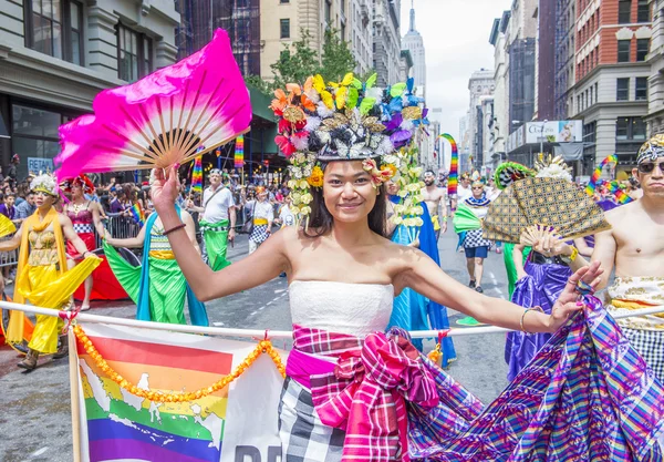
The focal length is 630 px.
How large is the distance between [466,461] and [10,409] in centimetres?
433

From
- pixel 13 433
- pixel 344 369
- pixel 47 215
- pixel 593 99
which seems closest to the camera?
pixel 344 369

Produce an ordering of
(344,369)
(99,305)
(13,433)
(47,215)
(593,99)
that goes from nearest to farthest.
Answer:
(344,369) → (13,433) → (47,215) → (99,305) → (593,99)

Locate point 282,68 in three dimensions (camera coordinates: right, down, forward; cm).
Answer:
(-262, -867, 3372)

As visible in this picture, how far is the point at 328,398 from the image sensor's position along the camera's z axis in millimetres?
2379

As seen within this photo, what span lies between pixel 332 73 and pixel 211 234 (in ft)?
76.2

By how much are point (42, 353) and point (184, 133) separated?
5.01 m

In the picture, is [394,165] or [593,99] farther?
[593,99]

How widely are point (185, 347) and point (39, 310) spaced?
785 millimetres

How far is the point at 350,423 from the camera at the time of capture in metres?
2.28

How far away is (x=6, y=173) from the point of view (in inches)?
620

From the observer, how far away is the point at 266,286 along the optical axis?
11.5 m

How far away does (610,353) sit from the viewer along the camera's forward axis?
230 cm

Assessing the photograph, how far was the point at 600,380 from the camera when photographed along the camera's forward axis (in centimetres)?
234

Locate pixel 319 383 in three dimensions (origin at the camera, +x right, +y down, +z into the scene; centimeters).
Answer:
(-5, 58, 240)

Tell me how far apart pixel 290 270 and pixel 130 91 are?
3.35 ft

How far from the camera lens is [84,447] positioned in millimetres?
3205

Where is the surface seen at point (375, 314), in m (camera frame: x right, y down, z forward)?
(0.17, 0.33, 2.50)

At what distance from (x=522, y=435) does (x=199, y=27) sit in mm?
33267

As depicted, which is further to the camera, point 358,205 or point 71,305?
point 71,305

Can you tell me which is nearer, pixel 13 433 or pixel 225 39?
pixel 225 39

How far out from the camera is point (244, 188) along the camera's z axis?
2059 centimetres

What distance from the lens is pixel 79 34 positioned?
1922 cm
